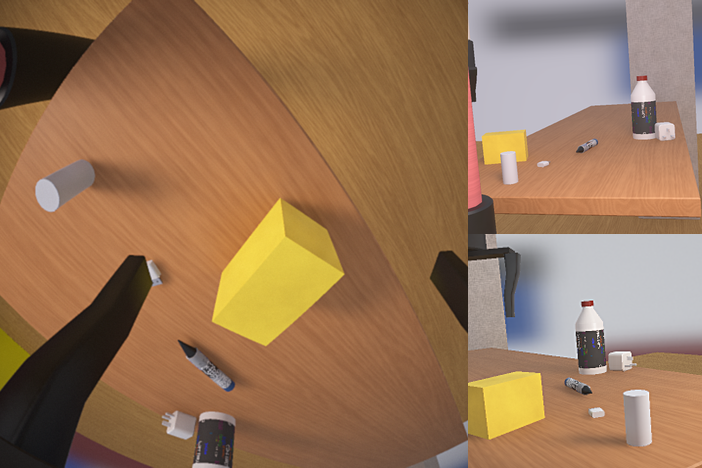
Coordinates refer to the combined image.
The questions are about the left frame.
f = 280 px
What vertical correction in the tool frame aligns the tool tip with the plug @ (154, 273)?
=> Down 11.1 cm.
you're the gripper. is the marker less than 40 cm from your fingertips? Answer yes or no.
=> Yes.
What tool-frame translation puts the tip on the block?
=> Left 0.3 cm / down 6.5 cm / forward 8.1 cm.
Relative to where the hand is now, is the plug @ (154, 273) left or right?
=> Left.
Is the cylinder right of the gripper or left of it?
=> Left.
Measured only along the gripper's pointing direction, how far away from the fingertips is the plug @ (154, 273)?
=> 13.8 cm.
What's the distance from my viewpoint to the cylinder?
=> 17.5 cm.
